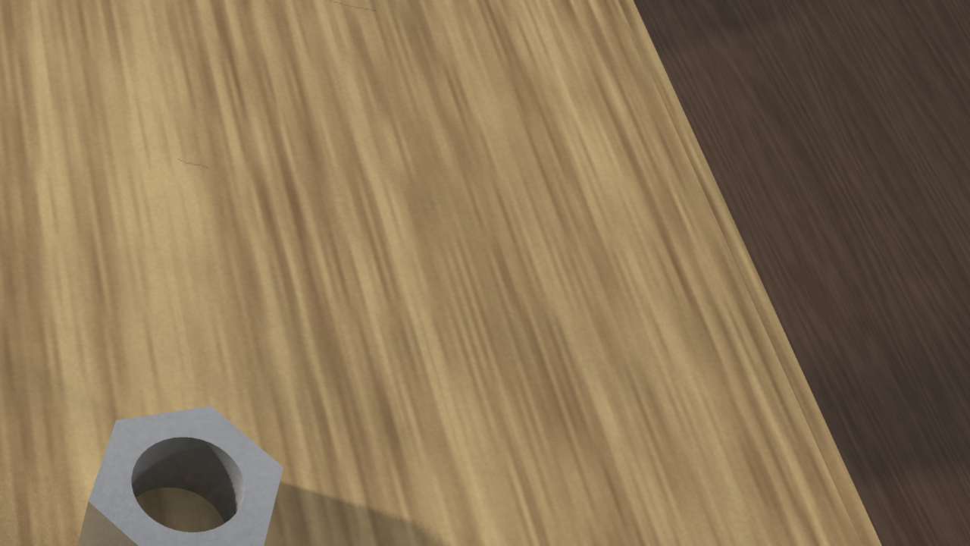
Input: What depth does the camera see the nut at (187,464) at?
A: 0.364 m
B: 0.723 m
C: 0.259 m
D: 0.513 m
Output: C
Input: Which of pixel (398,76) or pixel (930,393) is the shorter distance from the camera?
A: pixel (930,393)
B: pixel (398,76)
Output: B
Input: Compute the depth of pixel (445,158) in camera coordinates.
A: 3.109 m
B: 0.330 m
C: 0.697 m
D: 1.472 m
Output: B
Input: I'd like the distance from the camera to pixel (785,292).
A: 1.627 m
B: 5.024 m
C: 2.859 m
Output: A
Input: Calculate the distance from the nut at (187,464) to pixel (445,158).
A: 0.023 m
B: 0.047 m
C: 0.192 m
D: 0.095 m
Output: D
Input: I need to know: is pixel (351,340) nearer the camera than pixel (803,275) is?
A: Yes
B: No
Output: A
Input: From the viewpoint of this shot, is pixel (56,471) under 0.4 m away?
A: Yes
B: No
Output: A
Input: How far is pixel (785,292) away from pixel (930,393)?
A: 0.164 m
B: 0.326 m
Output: A
